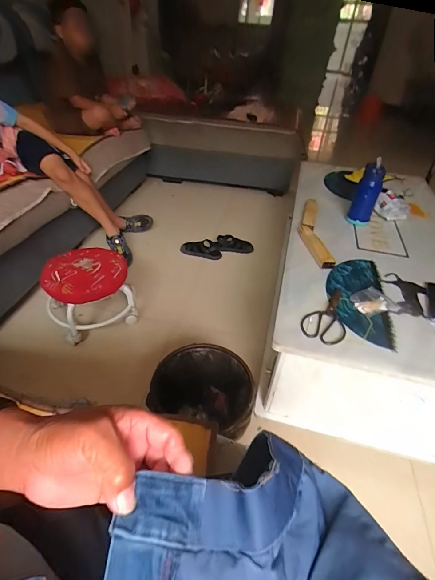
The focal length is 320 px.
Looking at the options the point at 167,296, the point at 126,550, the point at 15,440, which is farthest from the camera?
the point at 167,296

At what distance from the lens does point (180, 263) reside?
1684 millimetres

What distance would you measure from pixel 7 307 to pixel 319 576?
130.7 centimetres

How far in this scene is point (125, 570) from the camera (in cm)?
22.9

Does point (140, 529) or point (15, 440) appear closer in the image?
point (140, 529)

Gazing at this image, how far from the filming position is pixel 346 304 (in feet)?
2.69

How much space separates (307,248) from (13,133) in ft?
4.29

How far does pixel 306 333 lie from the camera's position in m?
0.72

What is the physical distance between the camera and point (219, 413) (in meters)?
0.90

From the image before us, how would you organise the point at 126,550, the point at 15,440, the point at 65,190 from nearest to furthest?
the point at 126,550
the point at 15,440
the point at 65,190

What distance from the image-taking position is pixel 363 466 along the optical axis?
3.008ft

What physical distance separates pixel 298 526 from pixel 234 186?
2335 mm

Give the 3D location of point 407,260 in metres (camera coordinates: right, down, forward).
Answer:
(0.602, -0.095, 1.009)

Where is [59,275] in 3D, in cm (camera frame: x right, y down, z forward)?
(-55.2, -5.2, 111.0)

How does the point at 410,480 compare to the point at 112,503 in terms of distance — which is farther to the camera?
the point at 410,480

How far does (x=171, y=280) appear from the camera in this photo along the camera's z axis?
64.47 inches

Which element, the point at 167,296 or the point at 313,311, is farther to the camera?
the point at 167,296

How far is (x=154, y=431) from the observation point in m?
0.28

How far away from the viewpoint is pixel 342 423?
825 mm

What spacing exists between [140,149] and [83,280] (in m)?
1.14

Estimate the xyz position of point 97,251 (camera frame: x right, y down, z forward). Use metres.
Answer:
(-0.456, -0.148, 1.212)

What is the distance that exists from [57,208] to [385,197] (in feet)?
4.20

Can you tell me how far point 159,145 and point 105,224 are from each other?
78.8 cm
